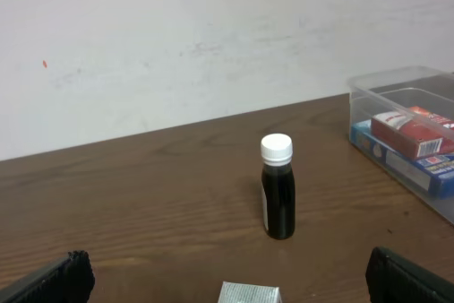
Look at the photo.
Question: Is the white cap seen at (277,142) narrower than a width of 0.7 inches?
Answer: no

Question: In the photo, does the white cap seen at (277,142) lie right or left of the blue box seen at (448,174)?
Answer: left

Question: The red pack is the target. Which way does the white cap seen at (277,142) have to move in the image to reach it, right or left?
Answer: right

